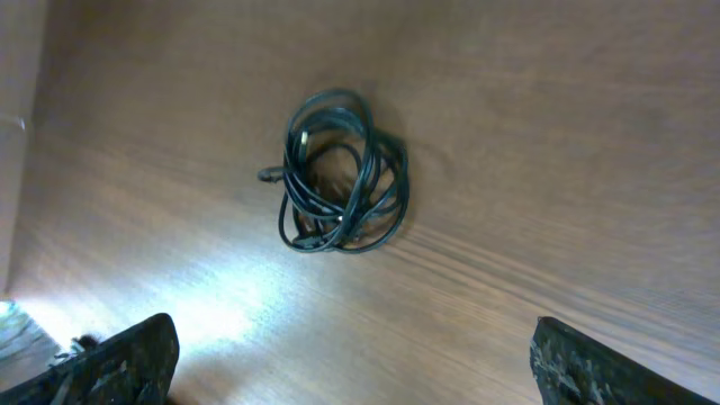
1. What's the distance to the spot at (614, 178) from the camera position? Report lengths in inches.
about 11.0 inches
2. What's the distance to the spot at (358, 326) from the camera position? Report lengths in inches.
about 14.8 inches
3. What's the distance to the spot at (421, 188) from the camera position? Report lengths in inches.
about 14.0 inches
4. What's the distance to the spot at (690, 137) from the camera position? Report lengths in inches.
about 10.2 inches
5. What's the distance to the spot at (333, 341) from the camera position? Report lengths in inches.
about 15.4 inches
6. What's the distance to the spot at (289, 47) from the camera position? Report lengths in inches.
about 17.8 inches
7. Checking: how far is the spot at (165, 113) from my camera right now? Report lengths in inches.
about 22.4 inches
